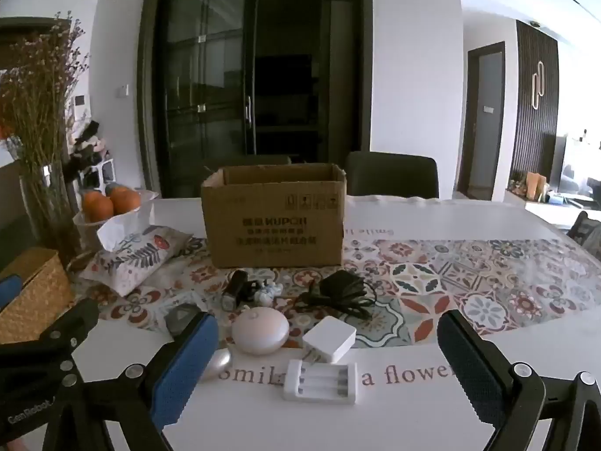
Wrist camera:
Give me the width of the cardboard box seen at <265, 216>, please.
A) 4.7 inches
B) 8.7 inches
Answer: B) 8.7 inches
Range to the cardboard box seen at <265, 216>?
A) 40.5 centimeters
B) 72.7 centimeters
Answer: A) 40.5 centimeters
